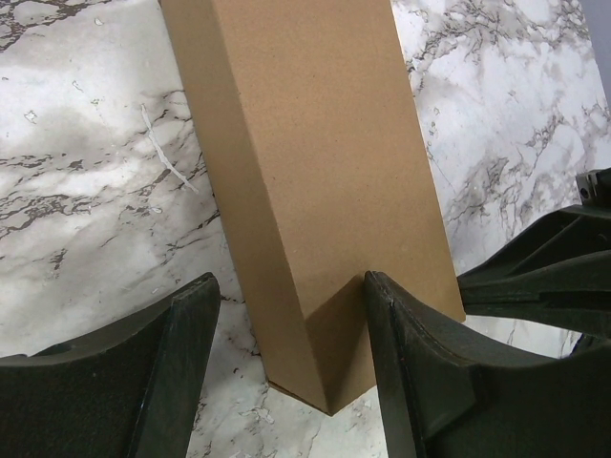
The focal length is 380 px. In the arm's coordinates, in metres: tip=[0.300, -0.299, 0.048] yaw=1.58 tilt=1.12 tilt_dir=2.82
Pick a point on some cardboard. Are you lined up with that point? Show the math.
Cardboard: at (298, 85)
Spot straight below the gripper: (290, 280)
Gap right in the image ≈ -0.008 m, after correcting for the viewing angle (in raw pixels, the point is right of the landing spot)
Gap up in the image ≈ 0.071 m
Image right, in the arm's axes = (cos(yaw), sin(yaw)) = (cos(1.58), sin(1.58)) = (-0.009, 1.000)
Image up, in the arm's axes = (-sin(yaw), cos(yaw)) = (-1.000, -0.009)
Move = gap right × image right + gap up × image up = -0.008 × (-0.009, 1.000) + 0.071 × (-1.000, -0.009) = (-0.071, -0.009) m
Target = tip + move = (0.300, -0.299) + (-0.071, -0.009) = (0.229, -0.308) m
Distance to move = √((-0.071)² + (-0.009)²) = 0.072 m
Lined up (within 0.02 m)? 0.072 ≥ 0.02, so no
